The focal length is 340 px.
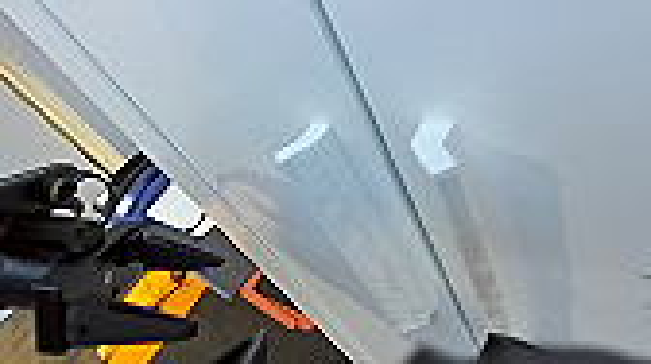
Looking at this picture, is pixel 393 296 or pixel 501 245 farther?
pixel 393 296

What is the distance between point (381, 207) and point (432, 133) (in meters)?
0.079

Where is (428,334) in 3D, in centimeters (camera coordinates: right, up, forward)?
(11.8, -15.8, 35.5)

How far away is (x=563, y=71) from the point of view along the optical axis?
99mm

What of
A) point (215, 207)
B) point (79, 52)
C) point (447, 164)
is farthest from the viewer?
point (215, 207)

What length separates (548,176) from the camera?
12.6cm

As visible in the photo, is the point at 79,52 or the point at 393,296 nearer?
the point at 393,296

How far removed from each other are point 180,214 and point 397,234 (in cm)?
101.4

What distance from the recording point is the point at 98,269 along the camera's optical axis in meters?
0.252

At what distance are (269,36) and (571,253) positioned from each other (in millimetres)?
169

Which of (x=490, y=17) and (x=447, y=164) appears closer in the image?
(x=490, y=17)

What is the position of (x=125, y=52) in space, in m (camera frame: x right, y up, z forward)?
(-0.147, 0.103, 0.261)

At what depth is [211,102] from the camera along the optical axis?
24.0 centimetres

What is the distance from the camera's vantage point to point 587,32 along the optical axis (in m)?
0.089

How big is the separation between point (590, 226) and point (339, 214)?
0.117m

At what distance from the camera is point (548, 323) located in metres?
0.207

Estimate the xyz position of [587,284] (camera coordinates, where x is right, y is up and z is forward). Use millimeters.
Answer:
(129, -48, 160)

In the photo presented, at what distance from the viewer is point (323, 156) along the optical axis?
0.181 m

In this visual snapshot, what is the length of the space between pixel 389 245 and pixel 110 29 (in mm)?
256

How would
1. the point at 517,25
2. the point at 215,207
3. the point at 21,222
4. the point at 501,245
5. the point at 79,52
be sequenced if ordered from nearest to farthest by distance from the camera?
the point at 517,25
the point at 501,245
the point at 21,222
the point at 79,52
the point at 215,207

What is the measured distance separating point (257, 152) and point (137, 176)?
138.7 cm

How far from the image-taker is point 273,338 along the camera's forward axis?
52.47 inches

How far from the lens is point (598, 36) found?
89mm
